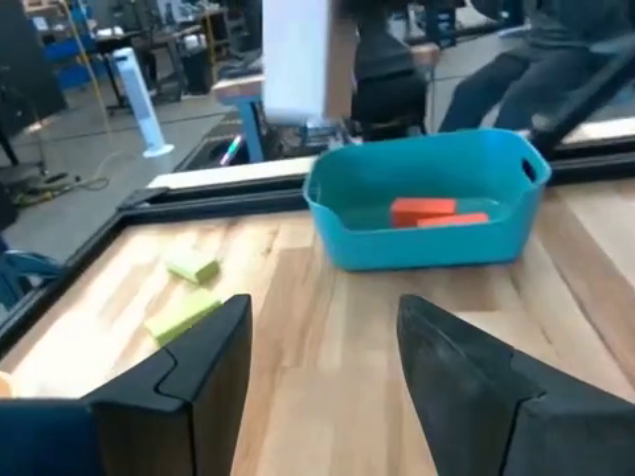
(1) Estimate the distance between the camera and the teal bin at pixel (426,198). [millimeters] Format: JSON
Solution: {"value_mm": 445}
(2) Work out how far the point at (144,376) is from the camera's viewpoint. [millimeters] Format: JSON
Solution: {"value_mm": 63}
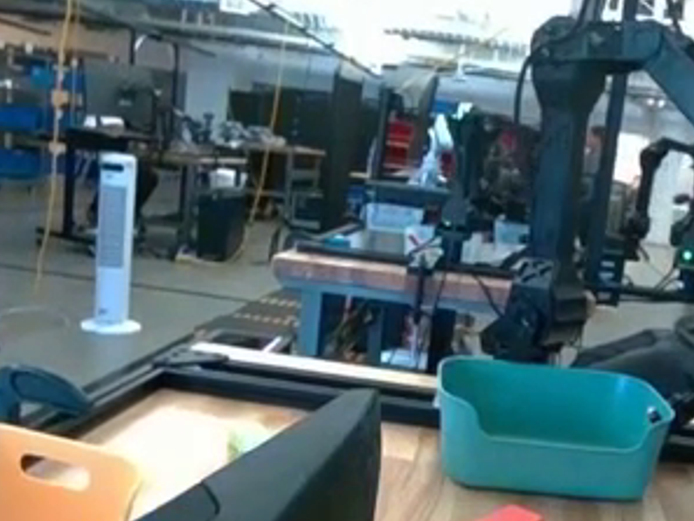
(3) Estimate the distance between the camera and the teal bin at pixel (552,426). [millimeters] Format: JSON
Solution: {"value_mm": 709}
(4) Work out how far the point at (209,146) is from the camera's viewpoint. [millimeters] Format: JSON
Solution: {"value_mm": 5262}
